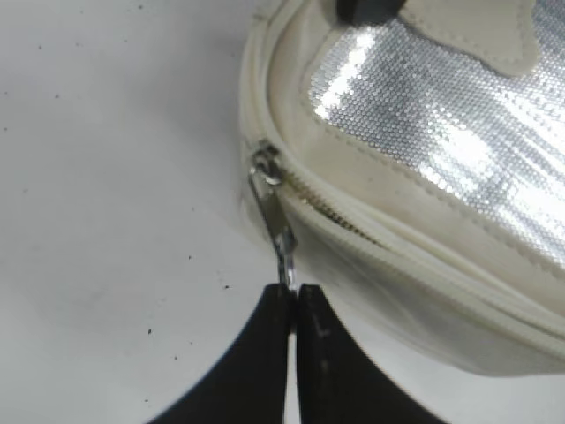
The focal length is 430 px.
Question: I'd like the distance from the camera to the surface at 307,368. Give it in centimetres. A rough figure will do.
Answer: 9

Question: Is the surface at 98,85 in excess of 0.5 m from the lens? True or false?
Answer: False.

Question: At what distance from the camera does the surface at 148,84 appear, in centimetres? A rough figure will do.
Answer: 25

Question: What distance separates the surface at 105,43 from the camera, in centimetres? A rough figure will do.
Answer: 25

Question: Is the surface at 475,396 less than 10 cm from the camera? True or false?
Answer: False.

